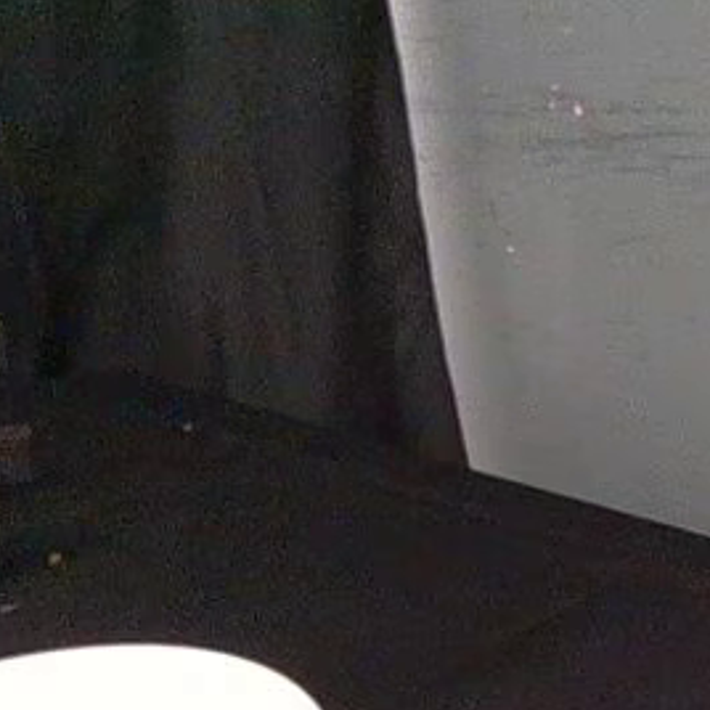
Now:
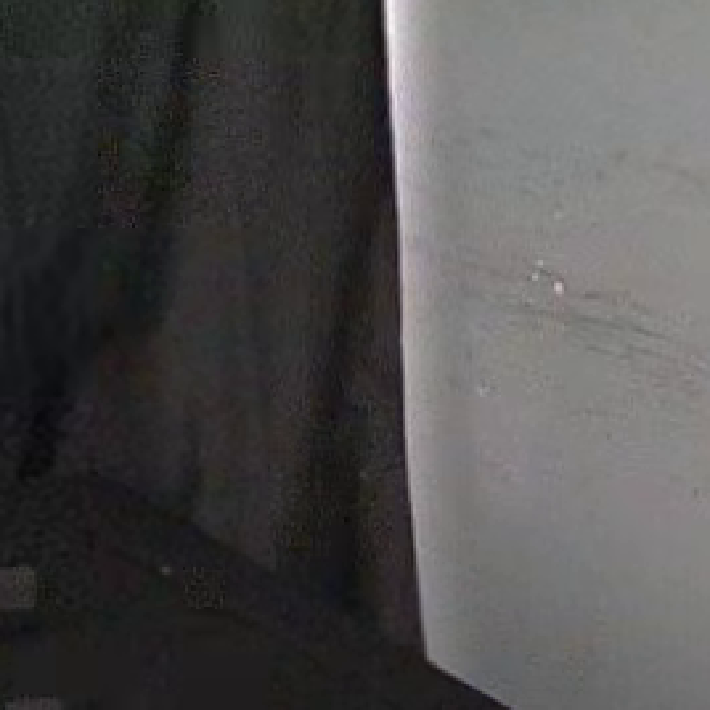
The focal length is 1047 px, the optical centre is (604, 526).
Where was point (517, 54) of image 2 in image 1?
out of view
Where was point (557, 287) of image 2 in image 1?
[577, 110]
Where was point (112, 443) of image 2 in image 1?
[131, 341]
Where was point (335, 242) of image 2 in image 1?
[335, 97]
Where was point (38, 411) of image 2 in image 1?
[49, 310]
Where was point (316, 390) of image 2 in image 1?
[336, 265]
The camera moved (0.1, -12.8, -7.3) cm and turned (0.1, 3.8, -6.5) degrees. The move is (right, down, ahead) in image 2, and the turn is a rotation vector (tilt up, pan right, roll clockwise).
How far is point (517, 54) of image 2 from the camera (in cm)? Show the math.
Match in image 1: out of view, so can't triangulate
Depth ≈ 86.3 cm
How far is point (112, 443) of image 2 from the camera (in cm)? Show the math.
Match in image 1: (131, 341)
Lens distortion: small
Corrected for the turn = (131, 341) rotated by (-0.1, -3.8, 6.5) degrees = (70, 279)
Disparity in y = 279 − 443 = -164 px
Pixels from centre = 279 − 526 = -247 px
Depth = (focal length × move down − pixels from centre × move ahead) ÷ disparity = (1047 × (-12.8) − (-247) × (-7.3)) ÷ (-164) = (-13401.6 − 1803.1) ÷ (-164) = -15204.7 ÷ (-164) = 92.7 cm
